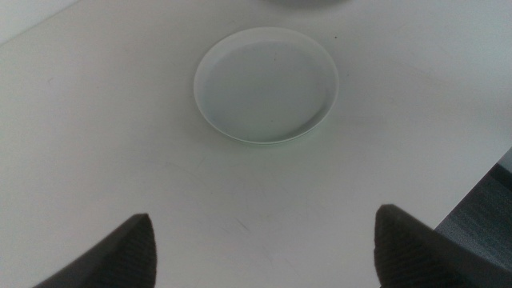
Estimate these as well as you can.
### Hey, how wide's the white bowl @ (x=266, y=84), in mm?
193

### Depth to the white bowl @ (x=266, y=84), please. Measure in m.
0.499

